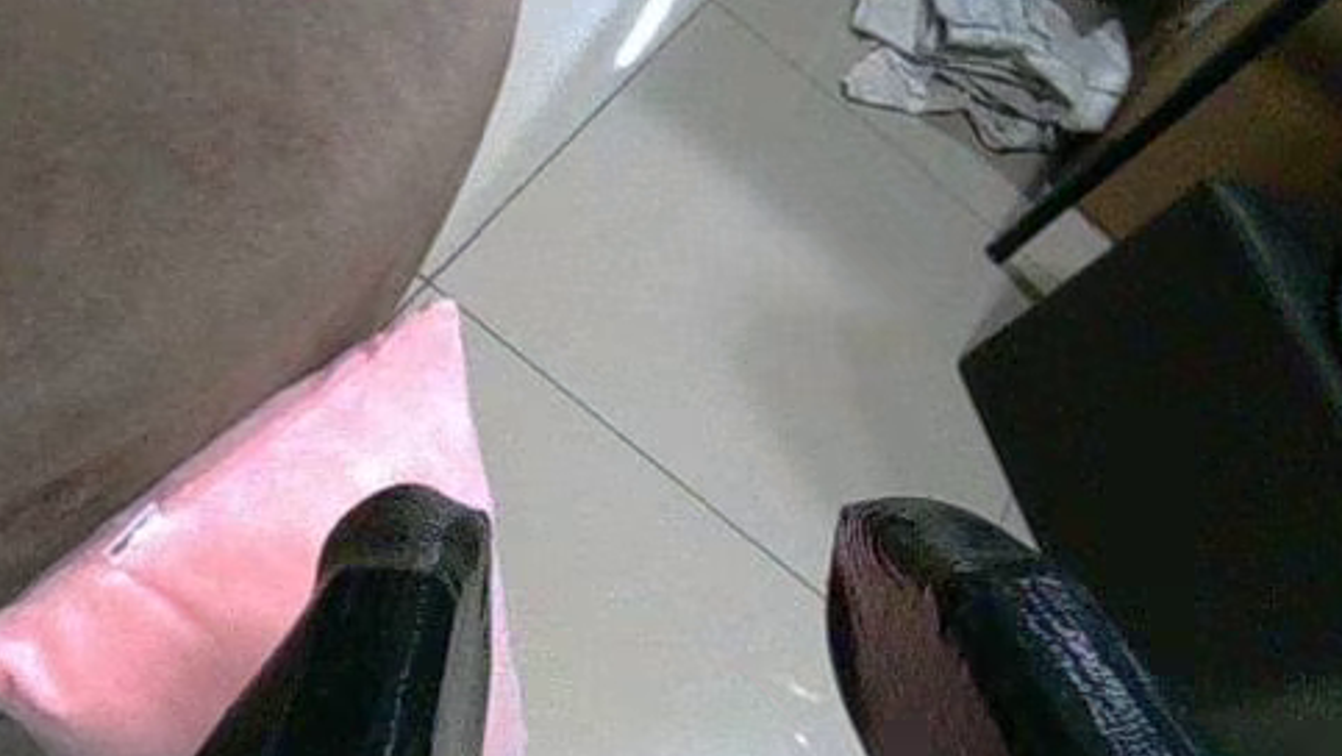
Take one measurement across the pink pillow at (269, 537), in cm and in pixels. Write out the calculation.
Real size ≈ 25.3 cm
Edge pixels: (47, 751), (462, 352)
Apparent size = √((462 - 47)² + (751 - 352)²) = 576 px
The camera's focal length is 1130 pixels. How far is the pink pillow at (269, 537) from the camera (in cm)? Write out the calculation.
Depth = focal length × real size / apparent size = 1130 × 25.3 / 576 = 49.6 cm
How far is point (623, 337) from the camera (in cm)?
101.5
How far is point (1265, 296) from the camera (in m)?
0.874
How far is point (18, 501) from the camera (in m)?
0.426
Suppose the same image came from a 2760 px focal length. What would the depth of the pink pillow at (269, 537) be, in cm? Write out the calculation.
Depth = focal length × real size / apparent size = 2760 × 25.3 / 576 = 121.2 cm
